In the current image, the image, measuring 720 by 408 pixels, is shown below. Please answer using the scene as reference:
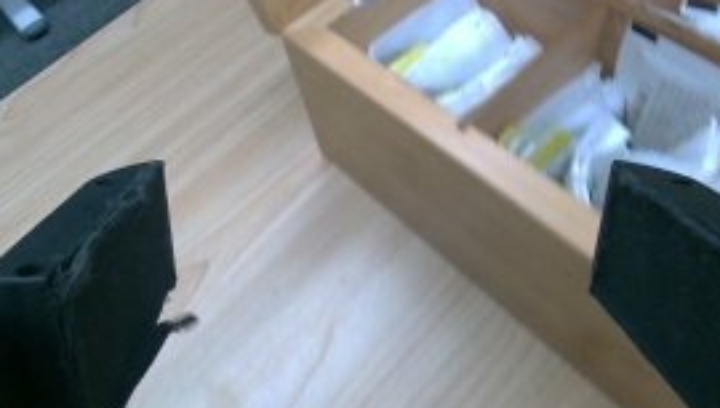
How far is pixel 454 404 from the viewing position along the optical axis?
0.204 meters

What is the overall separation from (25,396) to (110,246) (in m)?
0.019

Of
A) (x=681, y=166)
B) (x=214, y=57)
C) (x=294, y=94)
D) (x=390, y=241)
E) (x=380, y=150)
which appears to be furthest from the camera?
(x=214, y=57)

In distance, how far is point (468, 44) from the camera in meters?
0.226

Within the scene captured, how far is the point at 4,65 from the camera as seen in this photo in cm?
141.5

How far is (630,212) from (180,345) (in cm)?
19.5

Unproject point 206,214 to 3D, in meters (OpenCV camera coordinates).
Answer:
(-0.070, 0.005, 0.264)

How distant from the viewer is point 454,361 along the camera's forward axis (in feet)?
0.693

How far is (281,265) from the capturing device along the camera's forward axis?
0.244 m

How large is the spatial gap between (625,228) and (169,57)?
29.9 centimetres

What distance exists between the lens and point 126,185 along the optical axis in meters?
0.079

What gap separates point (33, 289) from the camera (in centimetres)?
6.0

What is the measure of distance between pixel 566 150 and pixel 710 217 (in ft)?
0.400

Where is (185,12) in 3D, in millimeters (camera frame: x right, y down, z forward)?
(-105, -116, 346)

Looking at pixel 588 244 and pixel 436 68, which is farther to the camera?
pixel 436 68

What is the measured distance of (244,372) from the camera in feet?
0.726

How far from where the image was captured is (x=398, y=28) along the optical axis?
0.760 feet

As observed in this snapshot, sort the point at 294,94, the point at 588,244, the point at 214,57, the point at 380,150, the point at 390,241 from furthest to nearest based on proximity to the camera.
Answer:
the point at 214,57, the point at 294,94, the point at 390,241, the point at 380,150, the point at 588,244

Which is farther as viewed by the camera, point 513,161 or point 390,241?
point 390,241

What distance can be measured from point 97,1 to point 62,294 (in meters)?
1.670

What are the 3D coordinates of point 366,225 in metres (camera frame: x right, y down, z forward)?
(0.003, 0.009, 0.248)

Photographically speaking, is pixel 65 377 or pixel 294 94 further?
pixel 294 94

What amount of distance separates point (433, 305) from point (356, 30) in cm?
10.9
